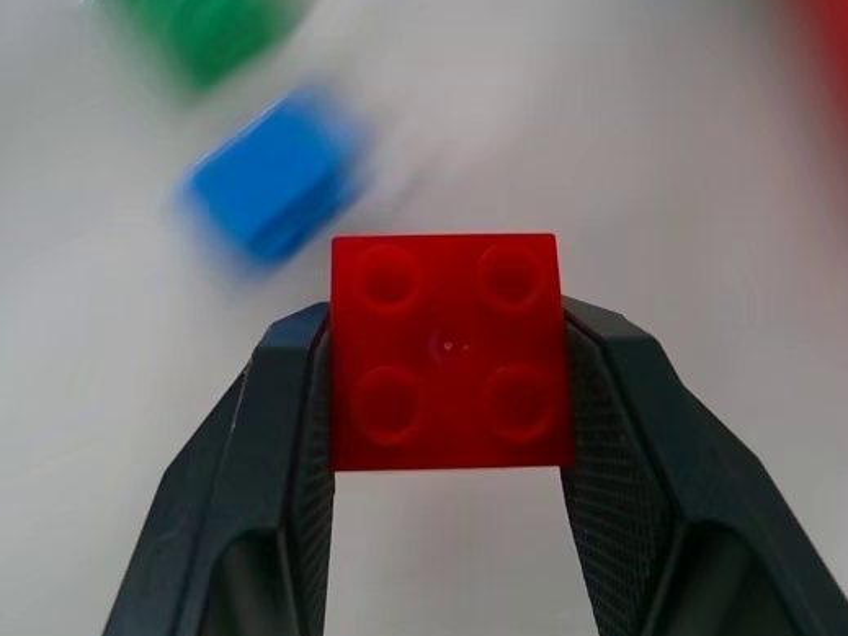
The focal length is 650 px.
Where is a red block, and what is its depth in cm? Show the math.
Position in the image: (450, 350)
Opposite edges: (447, 234), (452, 467)
Size in pixels = sqrt((452 - 447)^2 + (467 - 234)^2) = 233 px
Actual size: about 3.0 cm
Depth = focal length * actual size / size in pixels = 650 * 3.0 / 233 = 8.4 cm
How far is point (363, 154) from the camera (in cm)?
15.4
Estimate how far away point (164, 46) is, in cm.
16.2
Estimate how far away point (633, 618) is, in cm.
6.5
